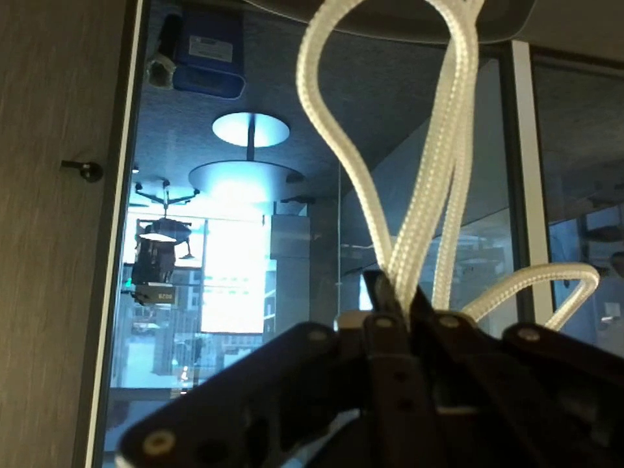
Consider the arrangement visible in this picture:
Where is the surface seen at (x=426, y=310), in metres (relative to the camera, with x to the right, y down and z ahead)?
(0.033, 0.022, 0.138)

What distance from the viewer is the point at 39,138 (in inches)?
78.13

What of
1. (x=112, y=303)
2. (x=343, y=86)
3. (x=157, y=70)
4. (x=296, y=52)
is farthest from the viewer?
(x=343, y=86)

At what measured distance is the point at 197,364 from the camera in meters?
4.431

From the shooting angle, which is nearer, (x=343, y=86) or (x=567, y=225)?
(x=343, y=86)

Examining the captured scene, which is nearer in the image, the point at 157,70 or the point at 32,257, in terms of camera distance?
the point at 32,257

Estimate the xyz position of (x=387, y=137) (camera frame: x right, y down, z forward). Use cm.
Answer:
(57.7, -74.5, 369.2)

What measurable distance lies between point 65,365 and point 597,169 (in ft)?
13.879

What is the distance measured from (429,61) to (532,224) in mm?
1088

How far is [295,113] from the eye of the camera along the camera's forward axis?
3.387 m

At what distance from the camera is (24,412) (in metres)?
1.796

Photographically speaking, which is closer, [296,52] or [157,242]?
[296,52]

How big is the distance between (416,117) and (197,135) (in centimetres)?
169.8

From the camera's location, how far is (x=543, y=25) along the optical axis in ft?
7.947

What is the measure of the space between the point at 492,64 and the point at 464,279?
123.8 centimetres

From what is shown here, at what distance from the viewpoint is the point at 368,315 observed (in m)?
0.132

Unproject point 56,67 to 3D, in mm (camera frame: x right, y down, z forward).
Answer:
(-1111, -726, 2060)

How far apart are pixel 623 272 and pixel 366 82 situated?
2.226m

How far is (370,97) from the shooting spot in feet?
10.279

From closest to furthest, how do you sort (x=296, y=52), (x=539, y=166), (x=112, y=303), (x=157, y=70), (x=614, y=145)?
(x=112, y=303)
(x=157, y=70)
(x=539, y=166)
(x=296, y=52)
(x=614, y=145)

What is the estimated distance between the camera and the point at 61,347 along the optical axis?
1.862 m

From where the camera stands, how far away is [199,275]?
15.226ft

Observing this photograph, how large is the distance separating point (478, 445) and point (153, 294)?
4.700 m
